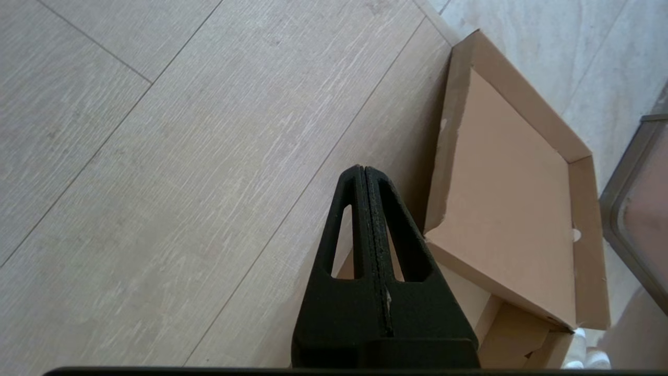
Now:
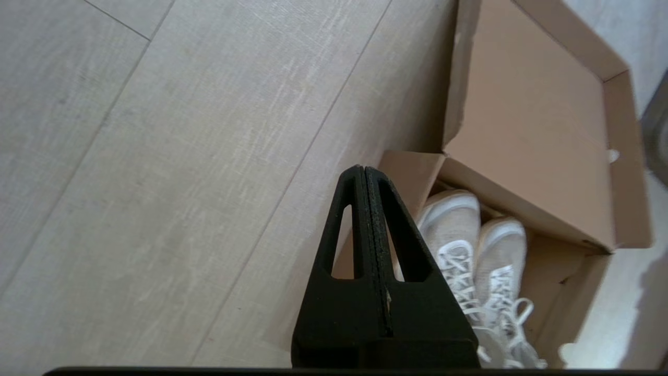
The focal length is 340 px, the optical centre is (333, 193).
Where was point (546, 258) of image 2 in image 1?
[514, 328]
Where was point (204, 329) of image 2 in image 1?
out of view
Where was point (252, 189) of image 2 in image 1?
[236, 237]
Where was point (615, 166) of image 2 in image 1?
[577, 245]
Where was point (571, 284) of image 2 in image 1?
[536, 354]
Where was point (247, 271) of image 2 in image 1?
[220, 321]
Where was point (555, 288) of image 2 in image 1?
[521, 355]
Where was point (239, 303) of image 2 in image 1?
[208, 354]
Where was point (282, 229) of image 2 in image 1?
[261, 279]
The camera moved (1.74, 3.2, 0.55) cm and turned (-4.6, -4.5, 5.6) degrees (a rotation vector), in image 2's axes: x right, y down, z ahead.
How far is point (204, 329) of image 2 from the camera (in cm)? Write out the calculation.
In image 1: out of view, so can't triangulate
Estimated depth ≈ 38.6 cm
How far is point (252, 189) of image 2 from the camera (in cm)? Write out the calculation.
In image 1: (236, 237)
Lens distortion: small
With the camera's turn undone = (236, 237) rotated by (4.6, 4.5, -5.6) degrees = (268, 217)
Parallax in y = 217 - 189 = 28 px
Pixels from centre = 217 - 193 = 24 px
Depth = (focal length × move down - pixels from centre × move ahead) / parallax = (340 × 3.2 - 24 × 0.55) / 28 = (1088 - 13.2) / 28 = 1074.8 / 28 = 38.4 cm
